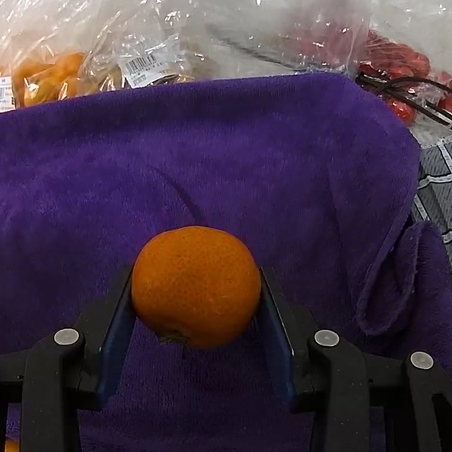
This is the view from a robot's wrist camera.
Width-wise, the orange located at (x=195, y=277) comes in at 41 millimeters.
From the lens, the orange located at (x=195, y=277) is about 94 millimeters away.
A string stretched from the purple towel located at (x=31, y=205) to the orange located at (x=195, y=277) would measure 149 millimeters.
